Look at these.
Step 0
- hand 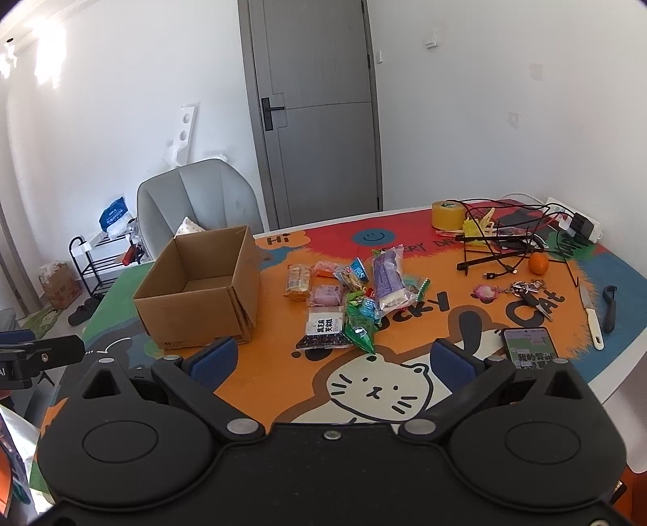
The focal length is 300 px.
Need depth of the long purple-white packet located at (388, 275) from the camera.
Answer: About 43.4 cm.
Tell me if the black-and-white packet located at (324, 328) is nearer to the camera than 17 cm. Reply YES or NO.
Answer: NO.
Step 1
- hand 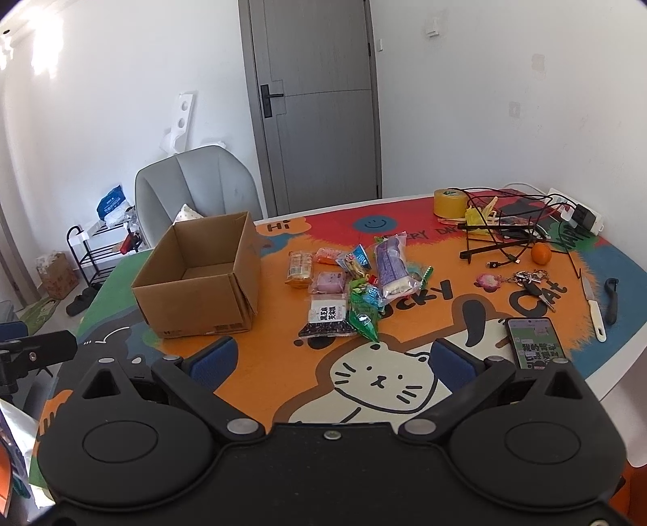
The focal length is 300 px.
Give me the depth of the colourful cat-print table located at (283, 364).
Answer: About 35.6 cm.
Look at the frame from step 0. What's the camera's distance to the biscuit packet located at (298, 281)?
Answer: About 49.5 cm.
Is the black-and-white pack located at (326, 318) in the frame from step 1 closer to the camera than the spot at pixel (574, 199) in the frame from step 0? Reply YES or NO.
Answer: YES.
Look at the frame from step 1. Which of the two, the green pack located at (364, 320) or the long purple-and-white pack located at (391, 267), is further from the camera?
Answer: The long purple-and-white pack.
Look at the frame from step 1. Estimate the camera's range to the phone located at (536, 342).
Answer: About 31.6 cm.
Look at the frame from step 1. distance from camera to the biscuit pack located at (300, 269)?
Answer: About 48.7 cm.
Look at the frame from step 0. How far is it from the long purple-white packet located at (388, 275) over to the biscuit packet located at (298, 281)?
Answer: About 15.0 cm.
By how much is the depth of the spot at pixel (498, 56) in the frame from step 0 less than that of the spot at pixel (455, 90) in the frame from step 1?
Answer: 33.0 cm.
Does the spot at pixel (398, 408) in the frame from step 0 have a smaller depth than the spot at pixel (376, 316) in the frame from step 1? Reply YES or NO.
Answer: YES.
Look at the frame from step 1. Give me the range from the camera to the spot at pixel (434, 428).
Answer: About 5.5 cm.
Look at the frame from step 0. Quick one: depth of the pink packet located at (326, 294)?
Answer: About 45.6 cm.
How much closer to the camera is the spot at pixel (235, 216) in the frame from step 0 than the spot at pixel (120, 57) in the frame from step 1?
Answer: 17.7 cm.
